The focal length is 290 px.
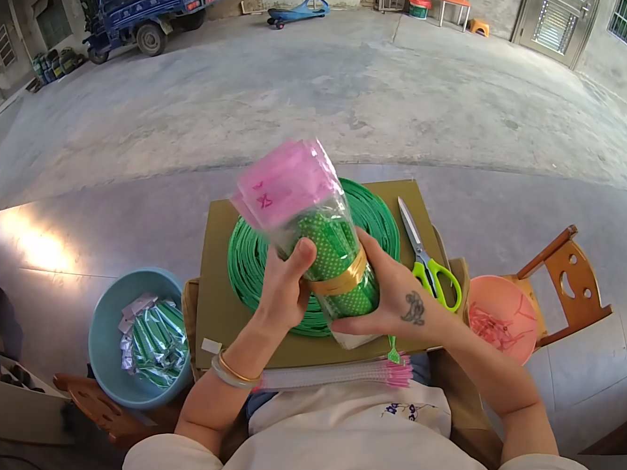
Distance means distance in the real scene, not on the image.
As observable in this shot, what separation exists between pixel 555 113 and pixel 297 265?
106.03 inches

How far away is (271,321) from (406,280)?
137 millimetres

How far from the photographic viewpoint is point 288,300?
0.857ft

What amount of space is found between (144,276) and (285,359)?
0.507m

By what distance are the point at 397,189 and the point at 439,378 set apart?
384 millimetres

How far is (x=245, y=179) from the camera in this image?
0.236 meters

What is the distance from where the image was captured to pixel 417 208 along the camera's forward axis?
1.787ft

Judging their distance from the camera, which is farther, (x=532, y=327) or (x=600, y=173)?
(x=600, y=173)

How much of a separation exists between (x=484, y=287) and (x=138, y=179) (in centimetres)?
168.3

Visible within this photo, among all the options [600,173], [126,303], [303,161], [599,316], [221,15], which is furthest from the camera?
[221,15]

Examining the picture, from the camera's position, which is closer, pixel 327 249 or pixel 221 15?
pixel 327 249

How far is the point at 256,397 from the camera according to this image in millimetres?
417

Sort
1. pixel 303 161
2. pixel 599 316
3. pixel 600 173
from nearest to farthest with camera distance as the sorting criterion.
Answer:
pixel 303 161
pixel 599 316
pixel 600 173

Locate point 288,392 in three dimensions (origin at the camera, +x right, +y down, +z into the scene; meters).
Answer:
(-0.044, 0.244, 0.398)

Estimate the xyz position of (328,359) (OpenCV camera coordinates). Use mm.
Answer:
(20, 187, 402)

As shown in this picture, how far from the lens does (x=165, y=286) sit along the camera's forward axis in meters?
0.712

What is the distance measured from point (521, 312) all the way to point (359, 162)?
3.210ft

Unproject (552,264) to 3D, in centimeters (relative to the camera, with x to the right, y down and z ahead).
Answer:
(59.8, 7.0, 53.6)

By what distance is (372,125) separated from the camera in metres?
1.512

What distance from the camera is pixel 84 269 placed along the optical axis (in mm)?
1106

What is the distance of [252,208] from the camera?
22.7cm

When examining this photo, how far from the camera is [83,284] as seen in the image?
1.073 m

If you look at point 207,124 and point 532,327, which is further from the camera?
point 207,124
